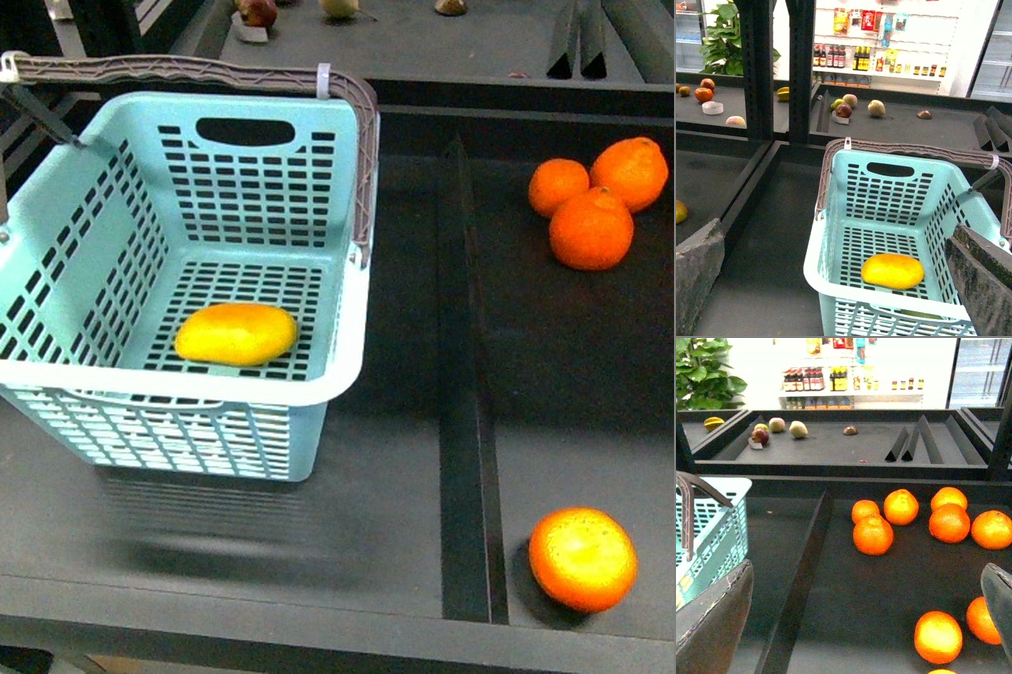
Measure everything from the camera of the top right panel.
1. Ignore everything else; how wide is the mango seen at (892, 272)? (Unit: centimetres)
Approximately 6.3 centimetres
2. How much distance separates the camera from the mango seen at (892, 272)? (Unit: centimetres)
Approximately 51.9 centimetres
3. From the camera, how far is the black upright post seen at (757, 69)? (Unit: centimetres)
Approximately 86.7 centimetres
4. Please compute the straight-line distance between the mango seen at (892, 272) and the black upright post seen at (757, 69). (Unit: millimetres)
Approximately 689 millimetres
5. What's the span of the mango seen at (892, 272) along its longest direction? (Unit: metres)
Approximately 0.119 metres
